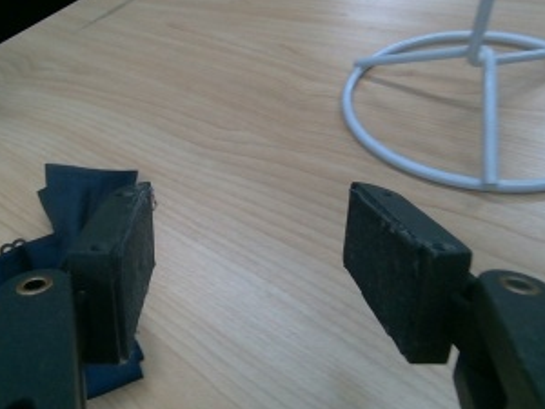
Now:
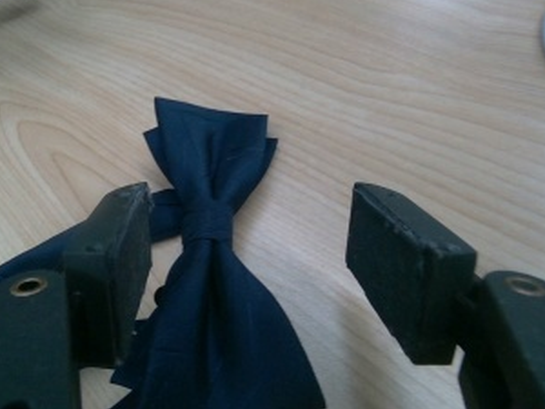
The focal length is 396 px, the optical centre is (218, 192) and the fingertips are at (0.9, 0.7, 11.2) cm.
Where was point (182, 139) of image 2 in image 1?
[63, 195]
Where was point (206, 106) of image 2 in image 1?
[86, 167]
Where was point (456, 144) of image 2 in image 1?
[271, 183]
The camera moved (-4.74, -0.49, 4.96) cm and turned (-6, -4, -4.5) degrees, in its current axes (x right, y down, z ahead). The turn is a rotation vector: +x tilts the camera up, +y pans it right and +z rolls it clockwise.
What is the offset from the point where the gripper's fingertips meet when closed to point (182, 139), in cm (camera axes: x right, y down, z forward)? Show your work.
Match in image 1: (63, 195)
Lens distortion: small
Corrected for the turn = (63, 195) rotated by (6, 4, 4.5) degrees = (95, 143)
Parallax in x = 95 − 182 = -87 px
Pixels from centre = 95 − 218 = -123 px
Depth = (focal length × move right − pixels from centre × move ahead) / parallax = (396 × (-4.74) − (-123) × 4.96) / (-87) = (-1877.04 − (-610.08)) / (-87) = -1266.96 / (-87) = 14.6 cm
Right of the camera = (x − centre x) × depth / focal length = (182 − 218) × 14.6 / 396 = -1.3 cm
Down from the camera = (y − centre y) × depth / focal length = (139 − 192) × 14.6 / 396 = -2.0 cm
From the fingertips = (right, down, depth) − fingertips = (-1.3, -2.0, 14.6) − (0.9, 0.7, 11.2) = (-2.2, -2.7, 3.4) cm
Between the fingers? no
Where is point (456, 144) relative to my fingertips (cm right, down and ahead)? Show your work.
Match in image 1: (271, 183)
Lens distortion: small
Corrected for the turn = (271, 183) rotated by (6, 4, 4.5) degrees = (302, 146)
Parallax in x = 302 − 456 = -154 px
Pixels from centre = 302 − 218 = 84 px
Depth = (focal length × move right − pixels from centre × move ahead) / parallax = (396 × (-4.74) − 84 × 4.96) / (-154) = (-1877.04 − 416.64) / (-154) = -2293.68 / (-154) = 14.9 cm
Right of the camera = (x − centre x) × depth / focal length = (456 − 218) × 14.9 / 396 = 9.0 cm
Down from the camera = (y − centre y) × depth / focal length = (144 − 192) × 14.9 / 396 = -1.8 cm
From the fingertips = (right, down, depth) − fingertips = (9.0, -1.8, 14.9) − (0.9, 0.7, 11.2) = (8.1, -2.5, 3.7) cm
Between the fingers? no
